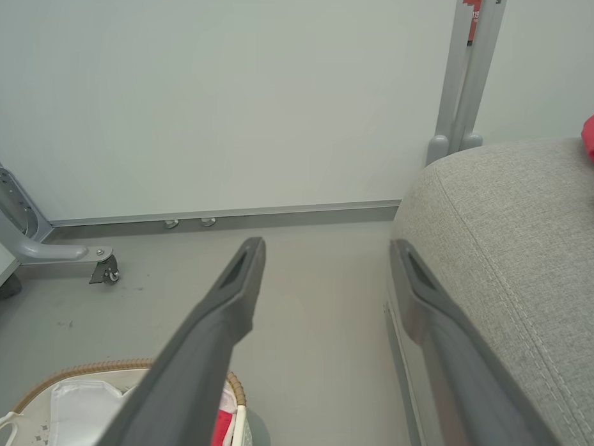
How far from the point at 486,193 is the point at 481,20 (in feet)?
1.290

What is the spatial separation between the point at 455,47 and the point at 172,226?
2.538 ft

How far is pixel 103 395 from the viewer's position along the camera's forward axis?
1.388ft

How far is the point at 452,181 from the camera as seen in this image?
0.342 m

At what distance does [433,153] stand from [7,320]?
980mm

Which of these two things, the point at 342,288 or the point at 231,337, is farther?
the point at 342,288

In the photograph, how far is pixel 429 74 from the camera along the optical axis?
55.8cm

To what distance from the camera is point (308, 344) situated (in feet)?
1.853

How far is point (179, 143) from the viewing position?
66.6cm

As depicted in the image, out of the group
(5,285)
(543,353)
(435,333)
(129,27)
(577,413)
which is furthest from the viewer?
(5,285)

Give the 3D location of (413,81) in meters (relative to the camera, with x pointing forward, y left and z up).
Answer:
(0.567, -0.217, 0.263)

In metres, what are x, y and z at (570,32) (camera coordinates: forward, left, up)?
(0.494, -0.474, 0.331)

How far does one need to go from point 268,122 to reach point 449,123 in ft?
1.198

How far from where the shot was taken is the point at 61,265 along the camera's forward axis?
31.56 inches

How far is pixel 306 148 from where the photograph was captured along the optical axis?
0.661 meters

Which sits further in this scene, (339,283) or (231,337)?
(339,283)

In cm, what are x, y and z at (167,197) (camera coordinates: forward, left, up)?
(75.7, 30.3, 6.0)

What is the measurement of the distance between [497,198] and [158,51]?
0.578 metres

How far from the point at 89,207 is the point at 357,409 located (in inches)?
29.37

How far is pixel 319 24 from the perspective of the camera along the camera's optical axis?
517mm

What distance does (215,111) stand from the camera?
2.032 feet

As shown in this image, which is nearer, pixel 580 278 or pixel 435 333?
pixel 435 333

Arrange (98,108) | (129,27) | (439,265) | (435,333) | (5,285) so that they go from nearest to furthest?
(435,333) < (439,265) < (129,27) < (98,108) < (5,285)
